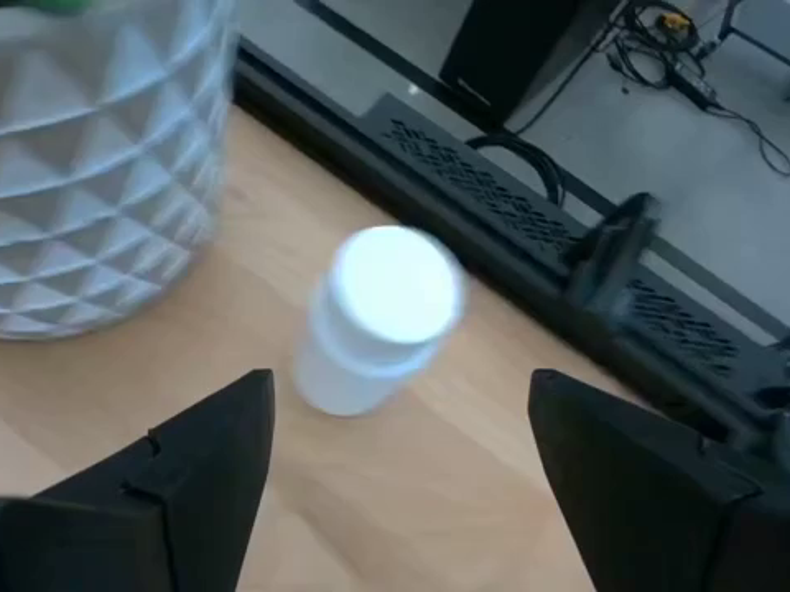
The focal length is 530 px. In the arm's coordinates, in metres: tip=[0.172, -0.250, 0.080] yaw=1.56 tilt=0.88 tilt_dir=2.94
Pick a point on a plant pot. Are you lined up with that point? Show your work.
Plant pot: at (15, 148)
Spot straight below the gripper: (320, 472)
Offset right in the image ≈ -0.078 m
Offset up in the image ≈ 0.036 m
Image right, in the arm's axes = (cos(yaw), sin(yaw)) = (cos(1.56), sin(1.56)) = (0.011, 1.000)
Image up, in the arm's axes = (-sin(yaw), cos(yaw)) = (-1.000, 0.011)
Move = offset right · image right + offset up · image up = -0.078 · (0.011, 1.000) + 0.036 · (-1.000, 0.011) = (-0.037, -0.078) m
Goal = tip + move = (0.172, -0.250) + (-0.037, -0.078) = (0.135, -0.328) m
Length of the move = √((-0.037)² + (-0.078)²) = 0.086 m
Lined up (within 0.02 m)? 0.086 ≥ 0.02, so no
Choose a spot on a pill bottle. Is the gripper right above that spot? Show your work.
Pill bottle: at (376, 321)
Spot straight below the gripper: (320, 472)
Offset right in the image ≈ 0.001 m
Offset up in the image ≈ 0.025 m
Image right, in the arm's axes = (cos(yaw), sin(yaw)) = (cos(1.56), sin(1.56)) = (0.011, 1.000)
Image up, in the arm's axes = (-sin(yaw), cos(yaw)) = (-1.000, 0.011)
Move = offset right · image right + offset up · image up = 0.001 · (0.011, 1.000) + 0.025 · (-1.000, 0.011) = (-0.025, 0.001) m
Goal = tip + move = (0.172, -0.250) + (-0.025, 0.001) = (0.147, -0.249) m
Length of the move = √((-0.025)² + 0.001²) = 0.025 m
Lined up (within 0.02 m)? 0.025 ≥ 0.02, so no
